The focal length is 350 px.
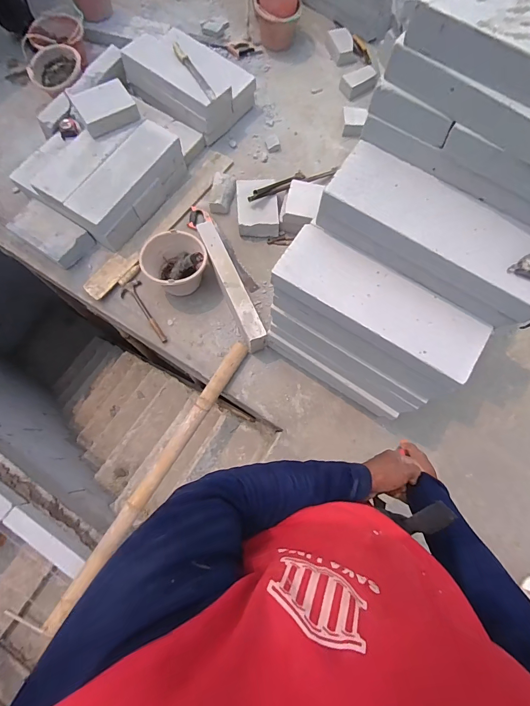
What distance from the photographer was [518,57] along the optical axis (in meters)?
0.624

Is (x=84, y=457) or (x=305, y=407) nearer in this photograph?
(x=305, y=407)

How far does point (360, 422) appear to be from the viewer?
4.880ft

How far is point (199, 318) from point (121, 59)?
131.3 cm

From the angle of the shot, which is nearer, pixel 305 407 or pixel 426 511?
pixel 426 511

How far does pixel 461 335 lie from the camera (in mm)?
922

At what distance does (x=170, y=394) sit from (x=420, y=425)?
1.381 metres

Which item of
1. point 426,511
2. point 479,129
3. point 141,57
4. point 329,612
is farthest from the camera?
point 141,57

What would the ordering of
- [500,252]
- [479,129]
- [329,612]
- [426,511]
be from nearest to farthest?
[329,612] < [426,511] < [479,129] < [500,252]

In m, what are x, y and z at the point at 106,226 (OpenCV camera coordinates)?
(-0.704, -0.562, 1.552)

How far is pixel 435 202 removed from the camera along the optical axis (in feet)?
2.848

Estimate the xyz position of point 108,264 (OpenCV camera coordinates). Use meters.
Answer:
(-0.720, -0.407, 1.607)

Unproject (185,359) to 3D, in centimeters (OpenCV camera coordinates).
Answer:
(-35.1, 3.0, 154.8)

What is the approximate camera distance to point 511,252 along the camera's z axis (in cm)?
82.7

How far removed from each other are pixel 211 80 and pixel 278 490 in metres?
1.926

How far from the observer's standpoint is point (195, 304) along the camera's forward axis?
1.585 m

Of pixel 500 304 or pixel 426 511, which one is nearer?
pixel 426 511

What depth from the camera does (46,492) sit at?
153.3cm

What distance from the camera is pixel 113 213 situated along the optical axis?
5.003 feet

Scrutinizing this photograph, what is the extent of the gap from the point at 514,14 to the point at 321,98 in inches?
56.47

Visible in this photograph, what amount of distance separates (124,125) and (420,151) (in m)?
1.346

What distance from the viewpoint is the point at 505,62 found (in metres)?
0.643

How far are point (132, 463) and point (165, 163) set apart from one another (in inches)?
62.62
